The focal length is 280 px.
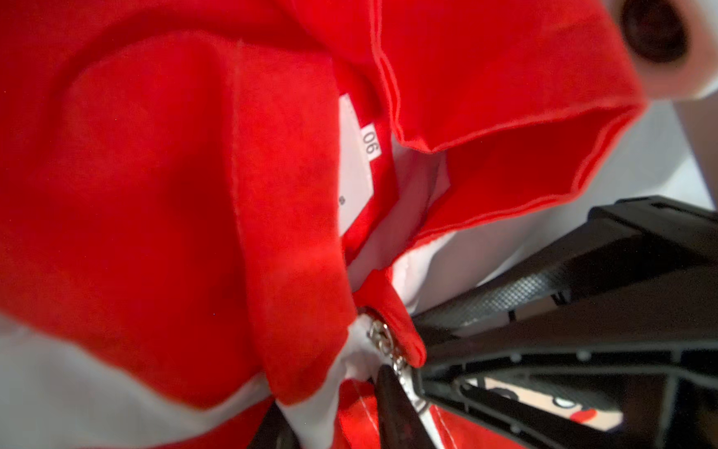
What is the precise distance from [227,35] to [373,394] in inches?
4.09

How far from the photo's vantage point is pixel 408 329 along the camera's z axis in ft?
0.292

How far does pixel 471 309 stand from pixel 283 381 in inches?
2.89

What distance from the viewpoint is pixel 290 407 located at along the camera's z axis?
74 mm

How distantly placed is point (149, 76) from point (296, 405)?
87 millimetres

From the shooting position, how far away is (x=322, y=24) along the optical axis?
0.062 metres

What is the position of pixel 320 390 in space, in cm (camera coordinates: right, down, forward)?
(-1.1, 4.3, 7.6)

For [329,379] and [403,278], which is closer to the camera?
[329,379]

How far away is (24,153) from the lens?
59mm

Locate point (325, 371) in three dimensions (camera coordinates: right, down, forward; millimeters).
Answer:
(-10, 39, 78)

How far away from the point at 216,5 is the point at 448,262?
10.4cm

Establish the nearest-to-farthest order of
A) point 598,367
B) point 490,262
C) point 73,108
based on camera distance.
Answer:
point 73,108 → point 598,367 → point 490,262

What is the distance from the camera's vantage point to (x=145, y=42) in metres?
0.061

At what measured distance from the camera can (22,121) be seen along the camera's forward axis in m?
0.058

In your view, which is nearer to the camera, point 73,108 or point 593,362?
point 73,108

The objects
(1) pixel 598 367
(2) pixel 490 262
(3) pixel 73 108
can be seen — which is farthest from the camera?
(2) pixel 490 262

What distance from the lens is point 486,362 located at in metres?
0.091

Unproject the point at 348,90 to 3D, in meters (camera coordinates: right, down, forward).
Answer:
(-0.003, -0.036, 0.078)

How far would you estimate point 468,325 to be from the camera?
10.9cm

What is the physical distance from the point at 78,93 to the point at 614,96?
0.359 ft

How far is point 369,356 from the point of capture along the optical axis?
0.088 meters
